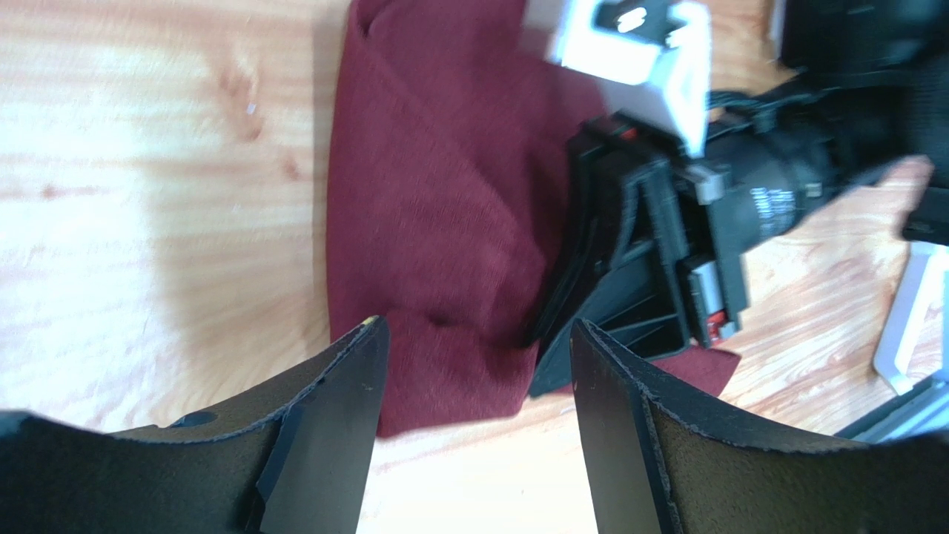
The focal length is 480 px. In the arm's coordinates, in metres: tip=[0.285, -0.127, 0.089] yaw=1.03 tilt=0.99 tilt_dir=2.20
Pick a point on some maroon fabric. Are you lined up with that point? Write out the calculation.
Maroon fabric: pixel (460, 112)
Going straight down, the gripper lands at: (388, 313)
Error right in the picture ≈ 0.033 m
Error up in the picture ≈ 0.097 m
Picture right, in the arm's axes = (cos(yaw), sin(yaw)) = (cos(1.03), sin(1.03)) = (0.515, 0.857)
Picture up, in the arm's axes = (-sin(yaw), cos(yaw)) = (-0.857, 0.515)
Move = error right * picture right + error up * picture up = 0.033 * (0.515, 0.857) + 0.097 * (-0.857, 0.515) = (-0.066, 0.078) m
Goal = tip + move = (0.285, -0.127) + (-0.066, 0.078) = (0.219, -0.049) m
Distance to move = sqrt((-0.066)^2 + 0.078^2) = 0.102 m
Lined up (within 0.02 m)? 0.102 >= 0.02, so no
